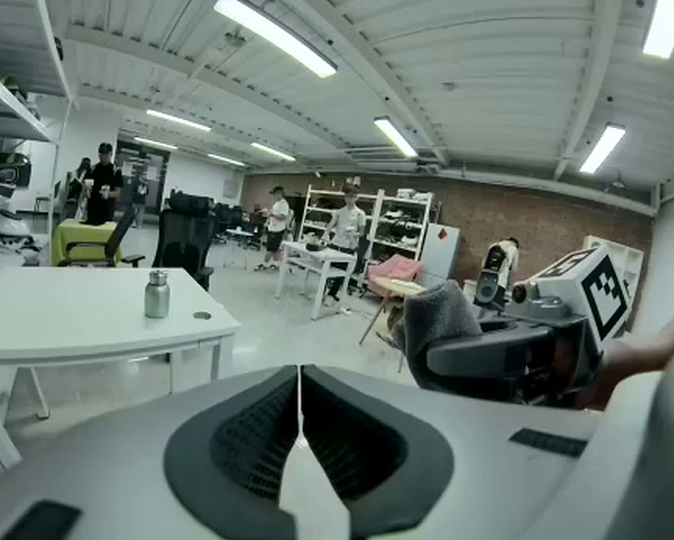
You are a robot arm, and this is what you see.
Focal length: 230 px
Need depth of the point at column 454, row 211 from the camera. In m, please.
Roughly 4.32 m
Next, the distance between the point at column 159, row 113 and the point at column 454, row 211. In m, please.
Roughly 5.67 m
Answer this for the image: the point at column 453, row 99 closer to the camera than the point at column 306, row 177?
Yep
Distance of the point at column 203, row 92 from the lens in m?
Roughly 2.88 m
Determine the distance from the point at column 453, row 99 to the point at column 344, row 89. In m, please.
Roughly 1.39 m
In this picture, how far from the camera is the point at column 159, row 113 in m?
Roughly 2.81 m
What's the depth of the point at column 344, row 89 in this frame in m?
Roughly 2.64 m
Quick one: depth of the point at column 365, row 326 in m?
Roughly 2.92 m
